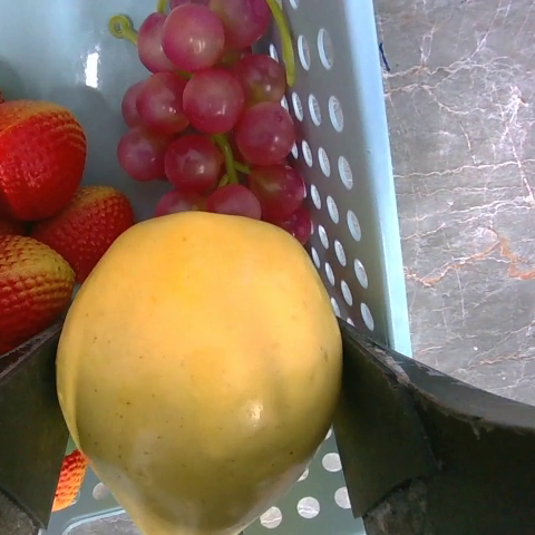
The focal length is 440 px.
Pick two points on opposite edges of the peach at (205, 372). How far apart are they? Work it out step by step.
Actual size ≈ 6.7 cm
Endpoints: (57, 372), (341, 372)
Apparent size = 341 - 57 = 284 px
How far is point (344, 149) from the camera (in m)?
0.105
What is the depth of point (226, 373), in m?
0.084
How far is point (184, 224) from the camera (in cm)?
10.1
